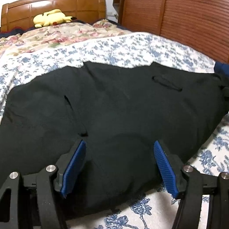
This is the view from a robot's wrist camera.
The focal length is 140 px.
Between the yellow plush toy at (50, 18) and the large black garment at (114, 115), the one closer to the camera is the large black garment.
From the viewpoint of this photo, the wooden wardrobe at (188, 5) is 634 mm away.
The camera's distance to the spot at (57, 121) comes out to 180 mm.
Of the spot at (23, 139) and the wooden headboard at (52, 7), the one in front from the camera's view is the spot at (23, 139).
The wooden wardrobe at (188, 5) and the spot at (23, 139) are 1160 mm apart.
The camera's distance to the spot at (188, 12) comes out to 673 mm.
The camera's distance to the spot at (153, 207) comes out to 123 mm.
